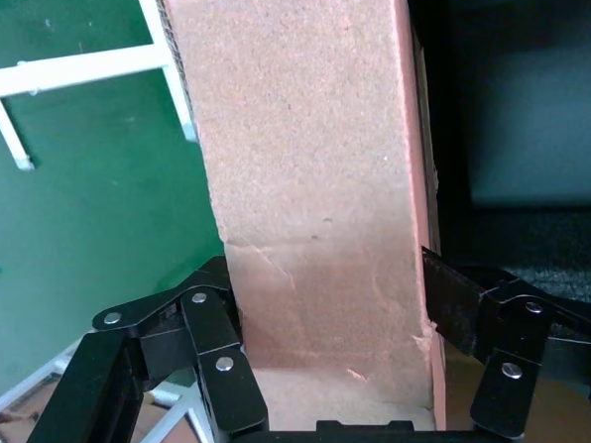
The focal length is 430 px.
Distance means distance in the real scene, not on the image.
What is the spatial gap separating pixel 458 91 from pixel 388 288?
0.267m

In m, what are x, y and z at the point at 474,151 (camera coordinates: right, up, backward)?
(0.148, 0.058, -0.353)

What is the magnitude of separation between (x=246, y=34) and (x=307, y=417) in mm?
116

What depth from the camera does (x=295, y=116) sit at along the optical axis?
11.0cm

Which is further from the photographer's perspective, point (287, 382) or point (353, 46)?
point (287, 382)

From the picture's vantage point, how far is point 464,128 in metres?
0.347

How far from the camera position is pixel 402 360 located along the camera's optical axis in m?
0.125

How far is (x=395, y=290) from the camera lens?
0.391 feet

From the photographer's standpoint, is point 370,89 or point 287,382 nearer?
point 370,89

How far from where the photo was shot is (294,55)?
0.106 m

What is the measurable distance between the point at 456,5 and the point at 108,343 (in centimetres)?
31.8

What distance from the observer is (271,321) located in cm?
13.1

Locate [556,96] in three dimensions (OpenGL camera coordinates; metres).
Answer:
(0.189, 0.091, -0.307)

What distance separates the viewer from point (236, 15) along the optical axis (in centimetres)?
10.6

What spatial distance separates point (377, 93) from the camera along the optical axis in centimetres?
10.4

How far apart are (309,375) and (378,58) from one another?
94 millimetres

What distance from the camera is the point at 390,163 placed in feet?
0.356

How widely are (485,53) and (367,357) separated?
0.903 feet

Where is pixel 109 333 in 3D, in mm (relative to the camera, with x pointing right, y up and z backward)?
(-47, -28, -110)

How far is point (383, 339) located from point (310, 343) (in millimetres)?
22
